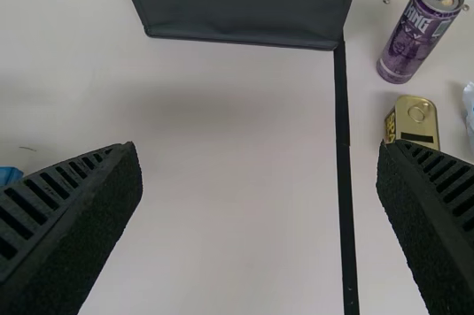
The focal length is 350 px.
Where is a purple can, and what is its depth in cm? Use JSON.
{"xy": [436, 3], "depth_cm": 39.2}
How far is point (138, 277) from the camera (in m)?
0.386
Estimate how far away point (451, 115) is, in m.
0.510
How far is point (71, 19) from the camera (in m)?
0.530
